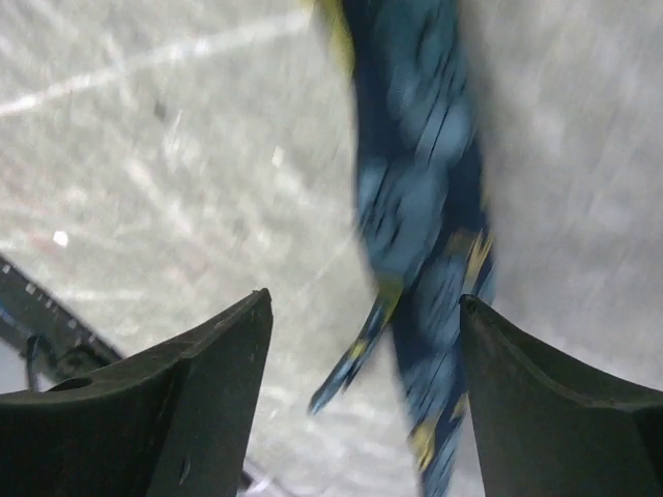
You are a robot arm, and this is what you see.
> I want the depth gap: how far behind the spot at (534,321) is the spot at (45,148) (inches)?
2.3
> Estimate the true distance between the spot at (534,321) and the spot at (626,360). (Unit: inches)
1.8
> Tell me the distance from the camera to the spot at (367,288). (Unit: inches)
8.8
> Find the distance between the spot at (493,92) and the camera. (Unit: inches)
5.7
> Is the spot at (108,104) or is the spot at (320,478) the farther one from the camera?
spot at (320,478)
